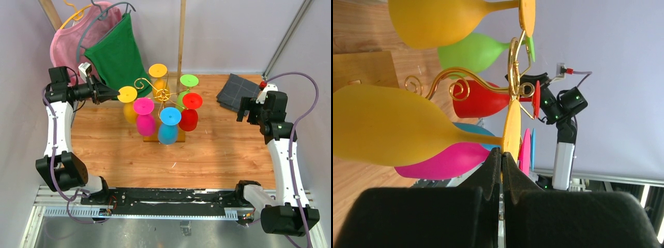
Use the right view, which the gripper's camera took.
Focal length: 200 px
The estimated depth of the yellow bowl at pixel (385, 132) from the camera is 162 mm.
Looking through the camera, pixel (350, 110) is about 167 mm away.
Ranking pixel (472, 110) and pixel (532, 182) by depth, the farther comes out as pixel (472, 110).
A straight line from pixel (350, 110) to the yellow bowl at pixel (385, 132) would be 37 mm long.
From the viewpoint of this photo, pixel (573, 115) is 622 mm away.
